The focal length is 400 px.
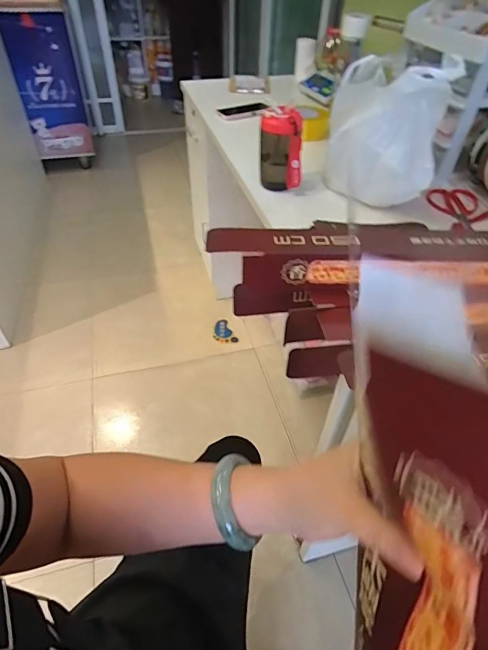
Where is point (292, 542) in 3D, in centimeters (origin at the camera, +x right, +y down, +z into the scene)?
(12.7, 57.2, 105.1)

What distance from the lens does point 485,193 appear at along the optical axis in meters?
0.912

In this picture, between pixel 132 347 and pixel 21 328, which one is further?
pixel 21 328

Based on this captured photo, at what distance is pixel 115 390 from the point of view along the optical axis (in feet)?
4.795

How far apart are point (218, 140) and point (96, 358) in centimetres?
90.3

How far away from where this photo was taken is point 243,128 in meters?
1.296

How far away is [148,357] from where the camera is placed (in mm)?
1550

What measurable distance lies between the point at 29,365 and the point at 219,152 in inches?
41.89

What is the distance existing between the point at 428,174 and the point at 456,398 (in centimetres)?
75.9

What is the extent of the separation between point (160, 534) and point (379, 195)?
71.7 centimetres

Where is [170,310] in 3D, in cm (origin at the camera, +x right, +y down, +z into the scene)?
(-33.0, -6.5, 179.4)

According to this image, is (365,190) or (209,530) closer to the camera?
(209,530)

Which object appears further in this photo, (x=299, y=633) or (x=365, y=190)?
(x=299, y=633)

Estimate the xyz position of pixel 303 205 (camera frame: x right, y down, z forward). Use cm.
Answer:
(13.6, -27.4, 91.6)

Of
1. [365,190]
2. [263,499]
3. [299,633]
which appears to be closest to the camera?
[263,499]

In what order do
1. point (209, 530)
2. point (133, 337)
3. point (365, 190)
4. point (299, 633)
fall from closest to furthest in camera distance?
point (209, 530)
point (365, 190)
point (299, 633)
point (133, 337)

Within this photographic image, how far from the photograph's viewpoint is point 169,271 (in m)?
2.037

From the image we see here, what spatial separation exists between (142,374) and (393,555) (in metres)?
1.370

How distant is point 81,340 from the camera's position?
1.559 m

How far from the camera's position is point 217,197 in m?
1.555

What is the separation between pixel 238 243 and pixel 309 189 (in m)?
0.455

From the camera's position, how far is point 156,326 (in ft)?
5.536

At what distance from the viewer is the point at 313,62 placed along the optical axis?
158.8cm
